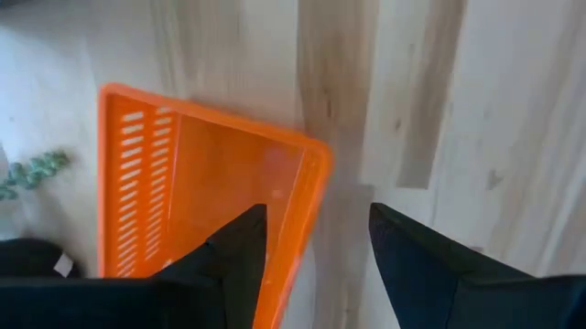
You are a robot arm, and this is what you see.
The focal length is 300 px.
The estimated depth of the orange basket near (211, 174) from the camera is 8 inches.
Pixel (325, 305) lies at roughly 9 inches from the camera.
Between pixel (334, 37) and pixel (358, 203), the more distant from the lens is pixel (358, 203).
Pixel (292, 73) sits 7 inches from the camera.
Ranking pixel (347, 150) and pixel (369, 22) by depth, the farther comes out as pixel (347, 150).
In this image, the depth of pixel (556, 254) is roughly 8 inches.
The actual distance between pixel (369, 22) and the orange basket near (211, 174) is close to 5 inches.
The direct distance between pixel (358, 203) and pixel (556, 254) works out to 5 inches.
